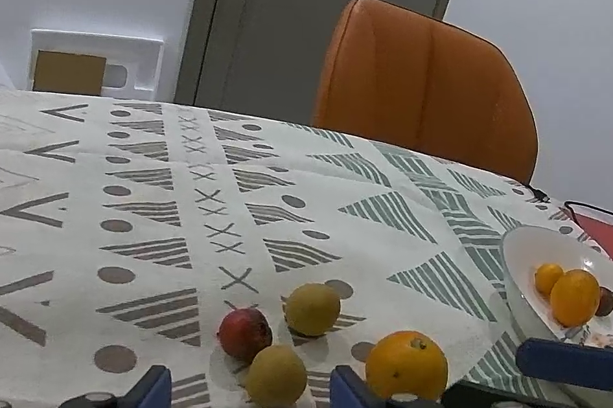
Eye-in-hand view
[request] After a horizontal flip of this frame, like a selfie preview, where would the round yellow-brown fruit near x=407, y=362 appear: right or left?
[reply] left
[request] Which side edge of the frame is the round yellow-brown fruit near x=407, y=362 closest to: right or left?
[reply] right
